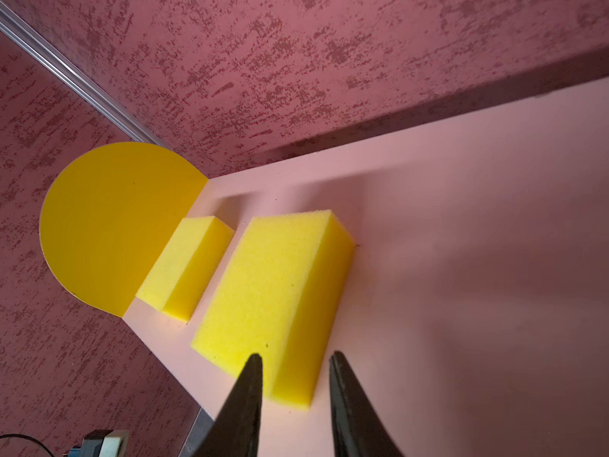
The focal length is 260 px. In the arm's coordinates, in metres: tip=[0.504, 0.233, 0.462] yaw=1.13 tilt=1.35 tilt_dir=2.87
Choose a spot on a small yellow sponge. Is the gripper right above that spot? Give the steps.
Small yellow sponge: at (271, 311)
Going straight down, the gripper lands at: (340, 396)
Error right in the image ≈ -0.016 m
Error up in the image ≈ 0.030 m
Image right, in the arm's axes = (cos(yaw), sin(yaw)) = (cos(1.13), sin(1.13)) = (0.427, 0.904)
Image up, in the arm's axes = (-sin(yaw), cos(yaw)) = (-0.904, 0.427)
Move = error right · image right + error up · image up = -0.016 · (0.427, 0.904) + 0.030 · (-0.904, 0.427) = (-0.034, -0.002) m
New position = tip + move = (0.504, 0.233) + (-0.034, -0.002) = (0.470, 0.231) m
Distance to move = √((-0.034)² + (-0.002)²) = 0.034 m
Lined up (within 0.02 m)? 0.034 ≥ 0.02, so no
